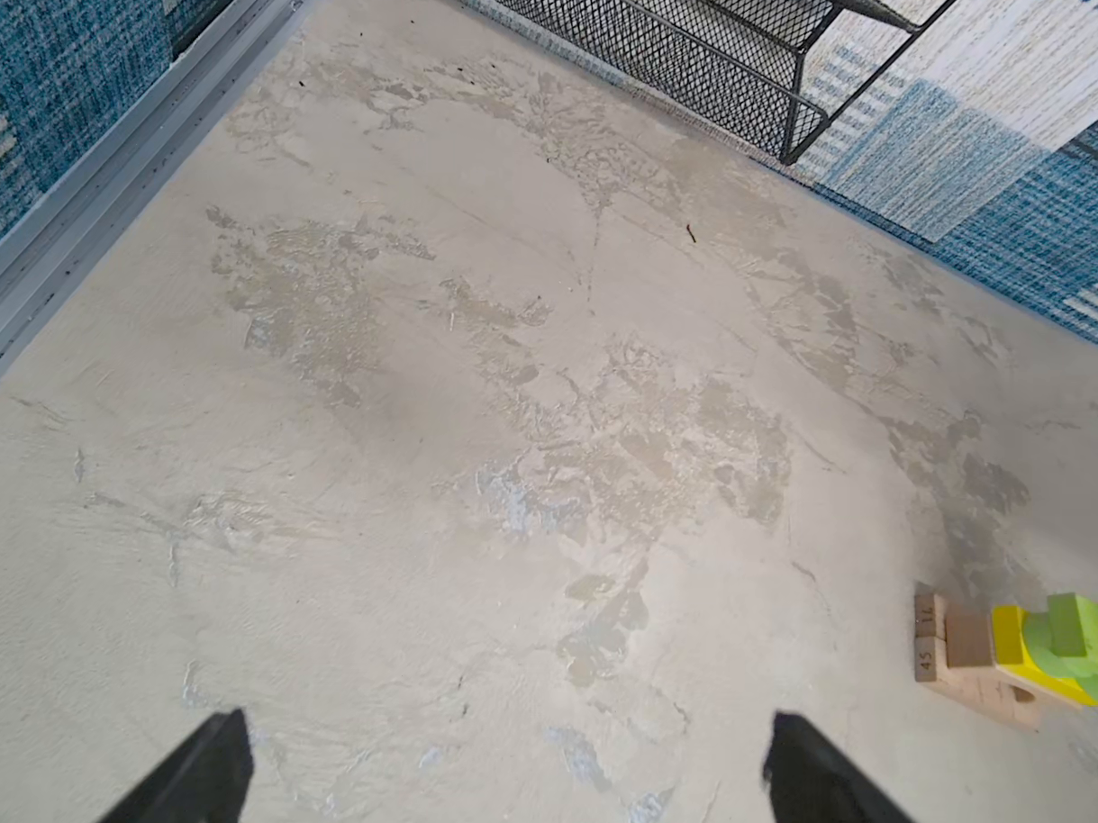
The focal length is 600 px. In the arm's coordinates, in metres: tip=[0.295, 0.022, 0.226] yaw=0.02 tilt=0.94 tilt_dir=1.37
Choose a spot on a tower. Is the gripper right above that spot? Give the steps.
Tower: at (1063, 655)
Going straight down, the gripper lands at: (367, 671)
Error right in the picture ≈ 0.338 m
Error up in the picture ≈ 0.002 m
Picture right, in the arm's axes = (cos(yaw), sin(yaw)) = (cos(0.02), sin(0.02)) = (1.000, 0.020)
Picture up, in the arm's axes = (-sin(yaw), cos(yaw)) = (-0.020, 1.000)
Move = error right × picture right + error up × picture up = 0.338 × (1.000, 0.020) + 0.002 × (-0.020, 1.000) = (0.338, 0.009) m
New position = tip + move = (0.295, 0.022) + (0.338, 0.009) = (0.633, 0.031) m
Length of the move = √(0.338² + 0.009²) = 0.338 m
Lined up (within 0.02 m)? 0.338 ≥ 0.02, so no
